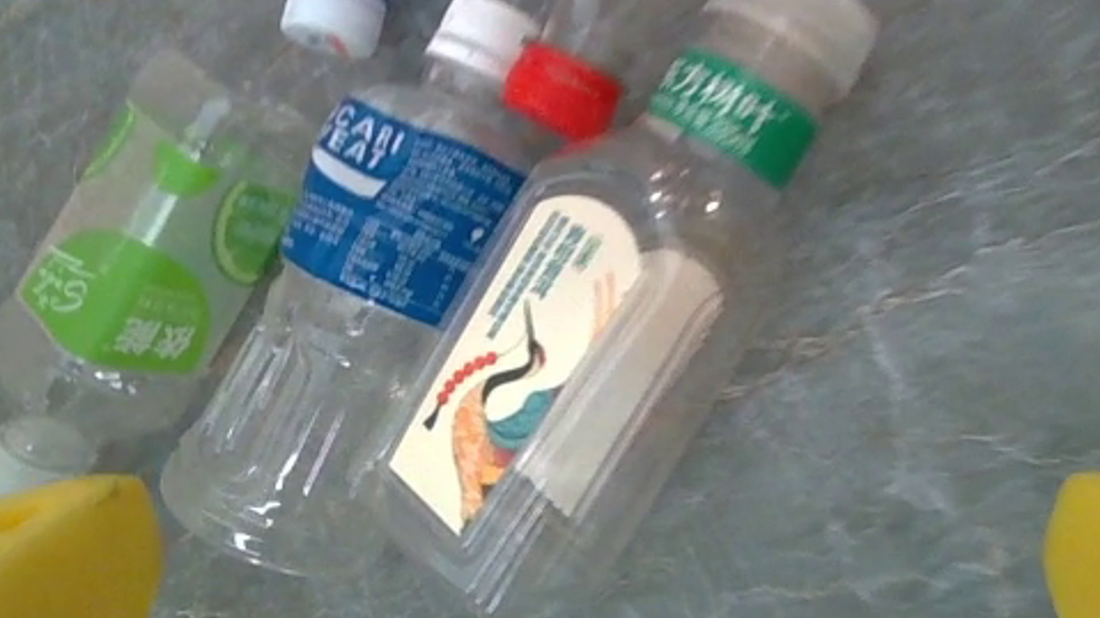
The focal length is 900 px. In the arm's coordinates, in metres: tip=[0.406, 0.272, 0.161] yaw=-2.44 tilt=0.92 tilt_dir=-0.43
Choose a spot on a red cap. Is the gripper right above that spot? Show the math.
Red cap: pixel (554, 88)
Spot straight below the gripper: (891, 507)
Gap right in the picture ≈ -0.065 m
Gap up in the picture ≈ 0.103 m
Picture right, in the arm's axes = (cos(yaw), sin(yaw)) = (cos(-2.44), sin(-2.44)) = (-0.764, -0.645)
Picture up, in the arm's axes = (-sin(yaw), cos(yaw)) = (0.645, -0.764)
Move = gap right × picture right + gap up × picture up = -0.065 × (-0.764, -0.645) + 0.103 × (0.645, -0.764) = (0.116, -0.037) m
Target = tip + move = (0.406, 0.272) + (0.116, -0.037) = (0.522, 0.235) m
Distance to move = √(0.116² + (-0.037)²) = 0.122 m
Lined up (within 0.02 m)? 0.122 ≥ 0.02, so no
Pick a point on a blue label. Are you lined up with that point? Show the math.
Blue label: pixel (400, 207)
Spot straight below the gripper: (891, 507)
Gap right in the picture ≈ -0.100 m
Gap up in the picture ≈ 0.072 m
Picture right, in the arm's axes = (cos(yaw), sin(yaw)) = (cos(-2.44), sin(-2.44)) = (-0.764, -0.645)
Picture up, in the arm's axes = (-sin(yaw), cos(yaw)) = (0.645, -0.764)
Move = gap right × picture right + gap up × picture up = -0.100 × (-0.764, -0.645) + 0.072 × (0.645, -0.764) = (0.123, 0.009) m
Target = tip + move = (0.406, 0.272) + (0.123, 0.009) = (0.529, 0.281) m
Distance to move = √(0.123² + 0.009²) = 0.123 m
Lined up (within 0.02 m)? 0.123 ≥ 0.02, so no
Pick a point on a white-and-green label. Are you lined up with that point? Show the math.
White-and-green label: pixel (713, 99)
Spot straight below the gripper: (891, 507)
Gap right in the picture ≈ -0.019 m
Gap up in the picture ≈ 0.087 m
Picture right, in the arm's axes = (cos(yaw), sin(yaw)) = (cos(-2.44), sin(-2.44)) = (-0.764, -0.645)
Picture up, in the arm's axes = (-sin(yaw), cos(yaw)) = (0.645, -0.764)
Move = gap right × picture right + gap up × picture up = -0.019 × (-0.764, -0.645) + 0.087 × (0.645, -0.764) = (0.071, -0.054) m
Target = tip + move = (0.406, 0.272) + (0.071, -0.054) = (0.477, 0.218) m
Distance to move = √(0.071² + (-0.054)²) = 0.089 m
Lined up (within 0.02 m)? 0.089 ≥ 0.02, so no
